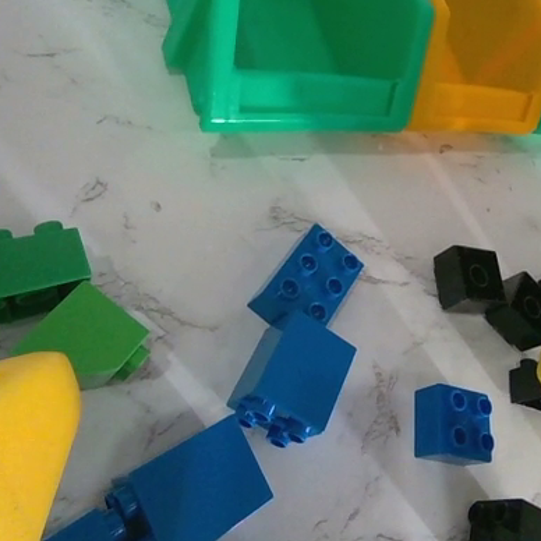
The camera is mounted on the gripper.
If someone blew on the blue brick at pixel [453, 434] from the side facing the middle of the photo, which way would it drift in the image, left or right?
right
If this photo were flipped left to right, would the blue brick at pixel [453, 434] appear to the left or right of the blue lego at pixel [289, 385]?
left
